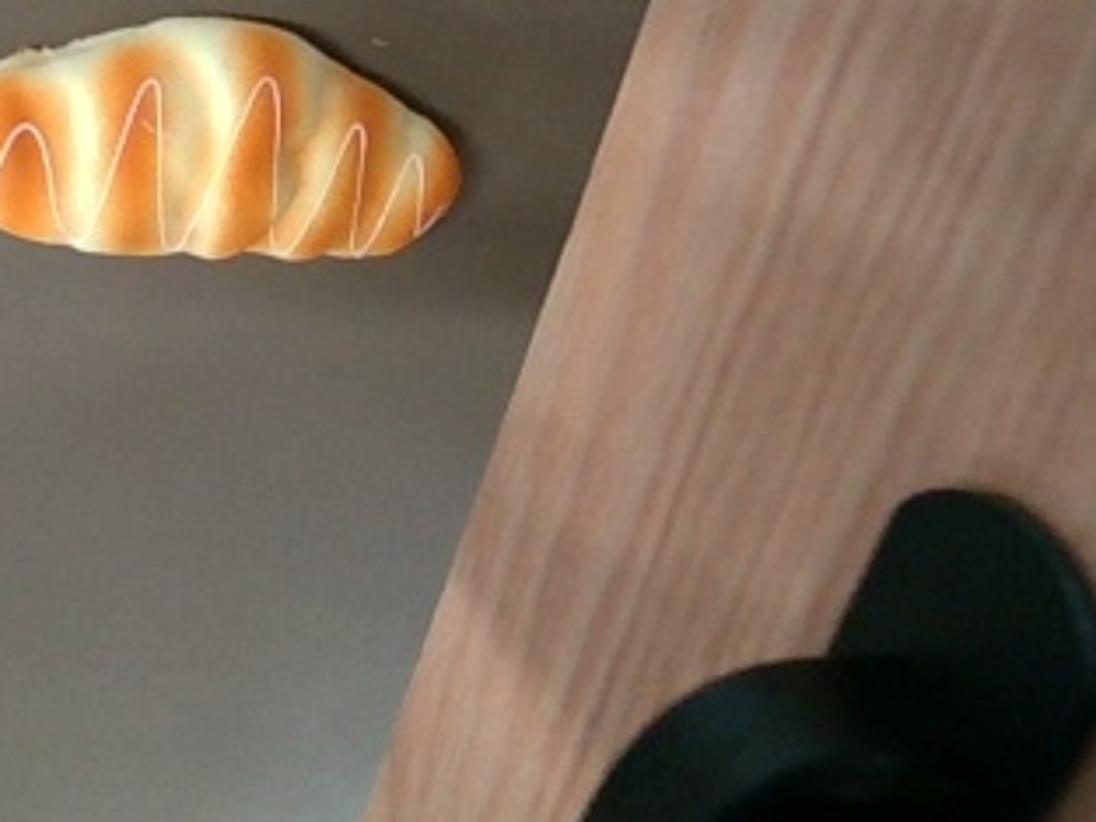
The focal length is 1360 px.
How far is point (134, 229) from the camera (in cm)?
33.6
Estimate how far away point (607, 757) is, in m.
0.184
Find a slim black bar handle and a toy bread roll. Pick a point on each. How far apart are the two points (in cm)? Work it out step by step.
Slim black bar handle: at (968, 631), depth: about 13.3 cm
Toy bread roll: at (197, 141), depth: about 32.9 cm
Difference in the image plane: about 12.5 cm
Depth difference = 32.9 - 13.3 = 19.6 cm
Total distance = sqrt(difference in the image plane^2 + depth difference^2) = sqrt(12.5^2 + 19.6^2) = 23.2 cm
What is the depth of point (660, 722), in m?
0.139
